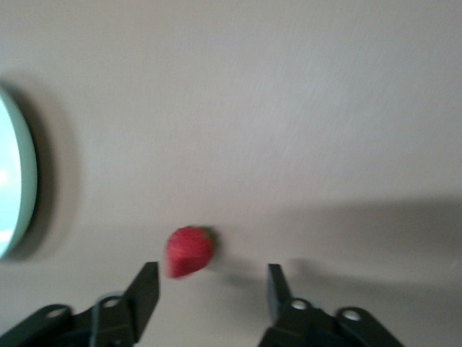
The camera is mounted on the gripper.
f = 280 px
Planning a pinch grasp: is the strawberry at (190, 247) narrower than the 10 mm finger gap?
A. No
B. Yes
A.
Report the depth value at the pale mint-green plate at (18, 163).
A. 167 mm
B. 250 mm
B.
